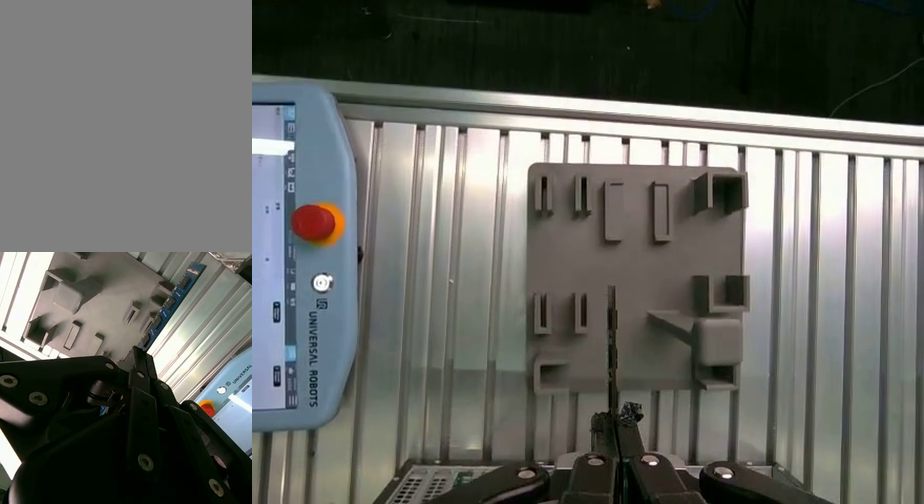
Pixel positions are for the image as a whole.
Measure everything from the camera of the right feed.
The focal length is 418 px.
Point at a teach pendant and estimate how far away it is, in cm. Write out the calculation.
Location: (299, 264)
Endpoints: (304, 85), (304, 429)
Span in the image = 429 - 85 = 344 px
Actual span ≈ 29.0 cm
Distance from the camera = focal length * actual span / span in the image = 418 * 29.0 / 344 = 35.2 cm
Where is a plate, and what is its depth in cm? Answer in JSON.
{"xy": [635, 264], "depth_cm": 40.0}
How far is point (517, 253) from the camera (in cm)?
39.6
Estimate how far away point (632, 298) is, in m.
0.398
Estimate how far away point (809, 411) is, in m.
0.414
